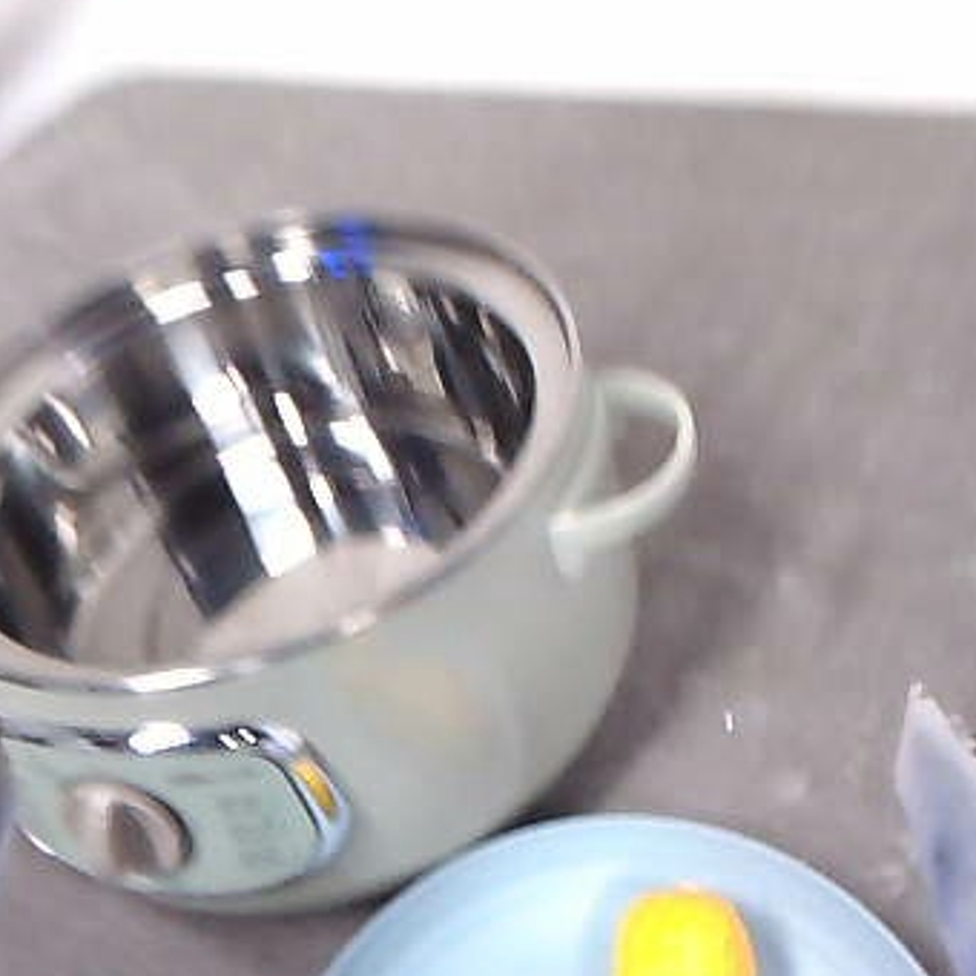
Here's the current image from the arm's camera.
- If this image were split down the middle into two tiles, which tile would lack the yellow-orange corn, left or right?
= left
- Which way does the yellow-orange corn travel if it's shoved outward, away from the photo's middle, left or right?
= right
